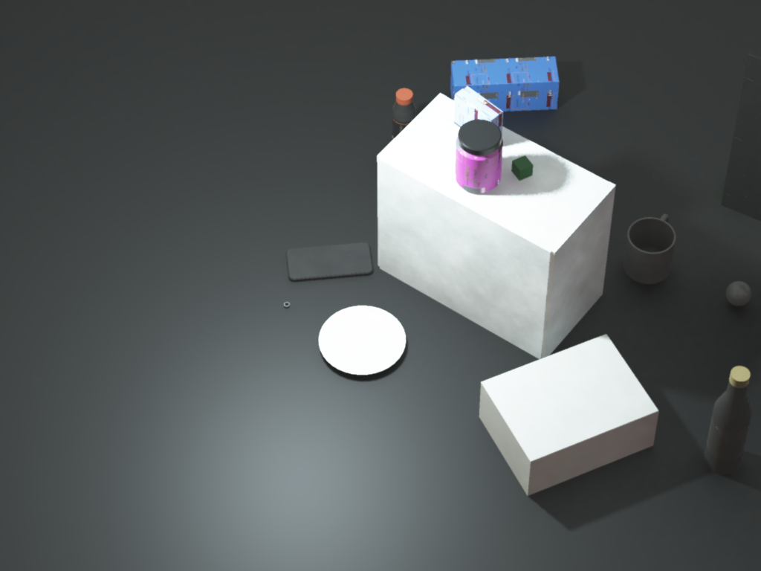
Is the gap between the camera and pixel 37,447 smaller than 8 meters?
yes
Is the gap between the camera and the phone at pixel 329,262 smaller than 6 meters?
yes
Is the gap between the camera and pixel 638,385 smaller than 7.2 meters?
yes
Is the gap between the camera and the block at pixel 522,168 smaller than 6.2 meters?
yes
Is the gap between the camera and pixel 316,270 smaller than 2 meters?
no
Is the gap between the camera and the ball at pixel 738,293 smaller than 3 meters?
no
Depth to pixel 237,343, please.
Estimated at 3.64 meters.
